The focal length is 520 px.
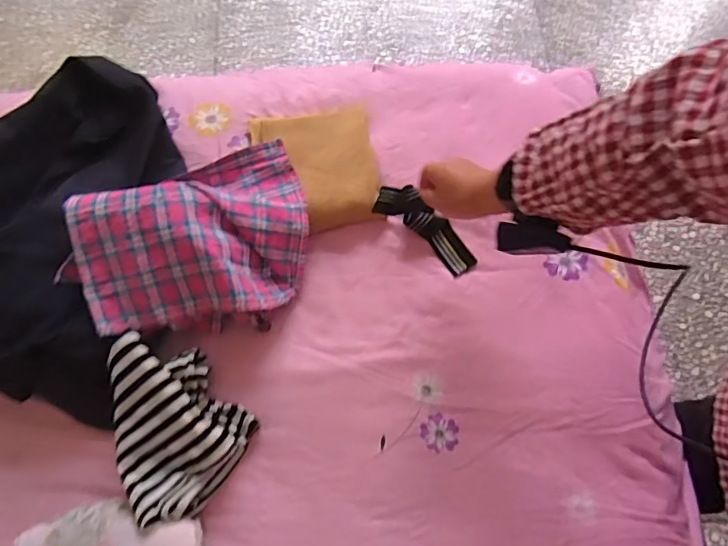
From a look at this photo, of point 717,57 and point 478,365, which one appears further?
point 478,365

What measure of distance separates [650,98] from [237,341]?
0.537m

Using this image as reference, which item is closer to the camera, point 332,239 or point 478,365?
point 478,365

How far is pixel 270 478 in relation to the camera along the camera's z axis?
636mm

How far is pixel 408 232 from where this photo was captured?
2.439ft

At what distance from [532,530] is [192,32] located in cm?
154.8

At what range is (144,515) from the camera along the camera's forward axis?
567mm

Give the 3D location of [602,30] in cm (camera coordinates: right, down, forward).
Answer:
(65.9, -67.4, 148.4)

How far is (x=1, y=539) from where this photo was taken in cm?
59.6

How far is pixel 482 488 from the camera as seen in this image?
2.059 feet

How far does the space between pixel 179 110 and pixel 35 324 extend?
397mm

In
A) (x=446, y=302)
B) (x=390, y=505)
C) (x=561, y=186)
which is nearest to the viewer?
(x=561, y=186)

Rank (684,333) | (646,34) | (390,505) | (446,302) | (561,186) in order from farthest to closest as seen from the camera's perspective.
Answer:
1. (646,34)
2. (684,333)
3. (446,302)
4. (390,505)
5. (561,186)

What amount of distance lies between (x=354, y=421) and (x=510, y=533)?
0.217 m

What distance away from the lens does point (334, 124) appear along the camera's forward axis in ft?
2.551

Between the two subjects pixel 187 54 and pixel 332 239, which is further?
pixel 187 54

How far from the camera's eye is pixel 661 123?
34.5 cm

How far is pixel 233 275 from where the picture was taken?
640 millimetres

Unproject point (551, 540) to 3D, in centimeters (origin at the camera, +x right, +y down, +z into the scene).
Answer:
(21.2, 30.6, 60.7)

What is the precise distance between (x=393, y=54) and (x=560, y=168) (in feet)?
3.930

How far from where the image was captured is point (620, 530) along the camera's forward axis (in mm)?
611

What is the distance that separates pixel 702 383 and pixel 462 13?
1148 millimetres

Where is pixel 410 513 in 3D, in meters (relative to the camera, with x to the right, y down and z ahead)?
(0.053, 0.284, 0.618)
